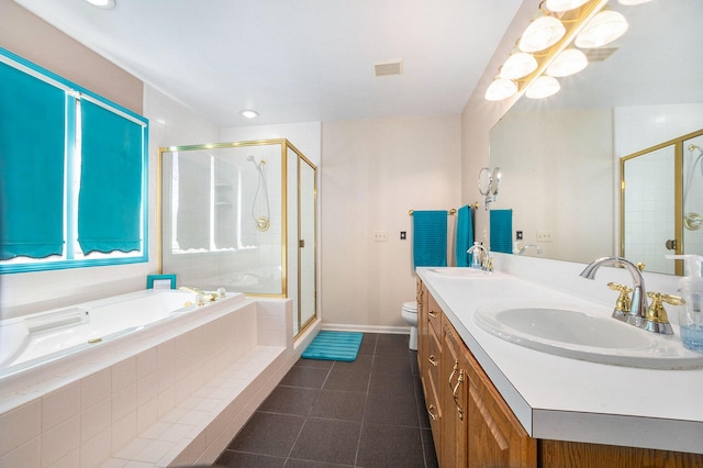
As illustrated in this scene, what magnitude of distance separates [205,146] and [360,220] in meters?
1.65

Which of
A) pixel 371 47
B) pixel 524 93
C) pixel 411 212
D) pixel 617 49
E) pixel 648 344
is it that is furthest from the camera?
pixel 411 212

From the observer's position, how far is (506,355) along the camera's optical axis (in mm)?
546

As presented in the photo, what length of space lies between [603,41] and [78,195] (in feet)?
9.38

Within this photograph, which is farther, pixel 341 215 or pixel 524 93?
pixel 341 215

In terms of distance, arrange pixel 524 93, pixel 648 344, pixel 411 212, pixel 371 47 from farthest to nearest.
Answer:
pixel 411 212
pixel 371 47
pixel 524 93
pixel 648 344

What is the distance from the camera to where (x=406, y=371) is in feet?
6.76

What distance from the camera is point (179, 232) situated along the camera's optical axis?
250 centimetres

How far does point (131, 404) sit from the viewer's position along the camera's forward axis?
1.10 meters

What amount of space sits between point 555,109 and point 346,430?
190 centimetres

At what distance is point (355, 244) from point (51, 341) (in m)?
2.32

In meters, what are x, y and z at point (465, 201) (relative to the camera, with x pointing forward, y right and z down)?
(2.71, 1.15, -0.33)

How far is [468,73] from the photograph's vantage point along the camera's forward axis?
7.06 ft

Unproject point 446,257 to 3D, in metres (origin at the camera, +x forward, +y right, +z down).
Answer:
(2.82, 1.00, 0.25)

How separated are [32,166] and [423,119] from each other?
3.05 m

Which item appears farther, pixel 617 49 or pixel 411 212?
pixel 411 212

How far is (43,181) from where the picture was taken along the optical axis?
1.57 m

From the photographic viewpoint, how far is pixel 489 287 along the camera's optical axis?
131 centimetres

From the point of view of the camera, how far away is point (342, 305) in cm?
299

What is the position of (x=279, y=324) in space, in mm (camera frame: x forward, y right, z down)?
(2094, -563, 709)

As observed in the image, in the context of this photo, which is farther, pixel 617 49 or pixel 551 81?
pixel 551 81

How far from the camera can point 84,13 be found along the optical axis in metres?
1.58

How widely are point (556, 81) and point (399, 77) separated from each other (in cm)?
126
